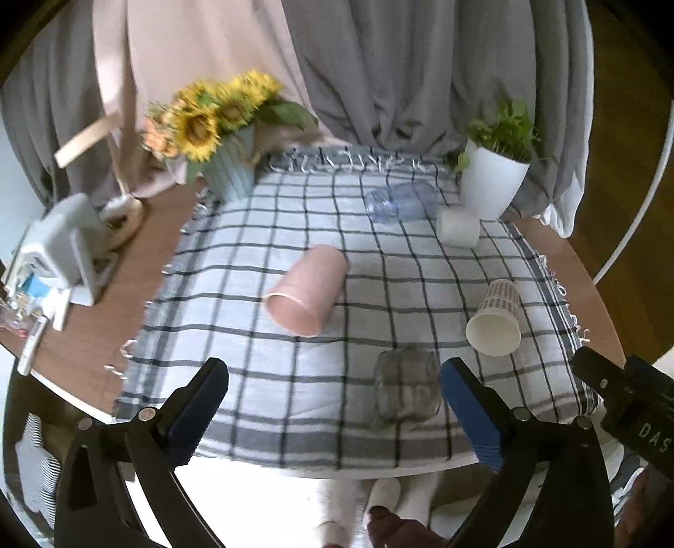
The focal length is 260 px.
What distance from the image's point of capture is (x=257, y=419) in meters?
0.251

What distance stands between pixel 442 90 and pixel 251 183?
468 millimetres

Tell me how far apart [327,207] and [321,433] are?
395mm

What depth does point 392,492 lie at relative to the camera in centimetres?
71.4

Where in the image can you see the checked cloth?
[253, 392]

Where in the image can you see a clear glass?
[405,386]

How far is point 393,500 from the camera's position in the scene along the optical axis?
693 mm

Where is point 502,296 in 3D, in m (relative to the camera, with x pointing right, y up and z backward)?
(0.214, -0.013, -0.279)

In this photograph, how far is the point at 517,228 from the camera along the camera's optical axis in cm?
45.0

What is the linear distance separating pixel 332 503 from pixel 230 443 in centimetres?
80.2

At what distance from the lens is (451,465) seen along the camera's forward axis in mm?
219

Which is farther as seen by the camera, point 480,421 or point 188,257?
point 188,257

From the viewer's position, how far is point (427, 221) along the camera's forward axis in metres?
0.463

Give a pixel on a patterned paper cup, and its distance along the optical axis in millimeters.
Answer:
(495, 316), 262 millimeters

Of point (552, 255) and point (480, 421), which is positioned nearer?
point (480, 421)

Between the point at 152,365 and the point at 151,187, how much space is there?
56.6 centimetres

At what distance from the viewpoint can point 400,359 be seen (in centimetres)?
20.5

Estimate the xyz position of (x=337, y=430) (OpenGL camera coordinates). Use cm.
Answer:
(0.4, -15.3, -24.6)

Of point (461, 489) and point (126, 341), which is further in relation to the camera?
point (461, 489)

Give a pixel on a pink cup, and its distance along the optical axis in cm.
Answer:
(306, 291), 27.8 cm

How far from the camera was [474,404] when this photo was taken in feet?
0.247

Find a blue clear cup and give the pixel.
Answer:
[400, 200]

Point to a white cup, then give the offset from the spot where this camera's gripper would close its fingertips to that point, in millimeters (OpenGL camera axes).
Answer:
(457, 228), offset (201, 129, -250)
